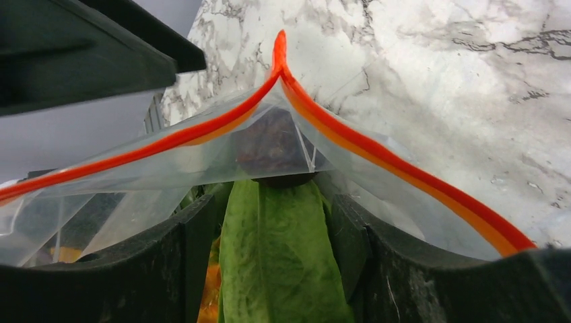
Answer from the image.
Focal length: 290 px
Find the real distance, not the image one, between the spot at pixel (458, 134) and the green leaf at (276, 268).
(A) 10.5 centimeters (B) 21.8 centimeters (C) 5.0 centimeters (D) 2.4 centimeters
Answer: (A)
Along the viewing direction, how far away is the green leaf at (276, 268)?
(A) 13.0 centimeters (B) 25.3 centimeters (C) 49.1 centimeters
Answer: (A)
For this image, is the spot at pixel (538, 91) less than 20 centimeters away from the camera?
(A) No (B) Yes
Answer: (B)
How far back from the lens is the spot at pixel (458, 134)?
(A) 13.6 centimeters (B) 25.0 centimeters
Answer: (A)
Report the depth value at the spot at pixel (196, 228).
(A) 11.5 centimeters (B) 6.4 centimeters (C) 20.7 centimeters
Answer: (A)
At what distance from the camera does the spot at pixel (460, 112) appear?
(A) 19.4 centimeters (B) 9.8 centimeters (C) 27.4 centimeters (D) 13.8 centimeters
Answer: (D)
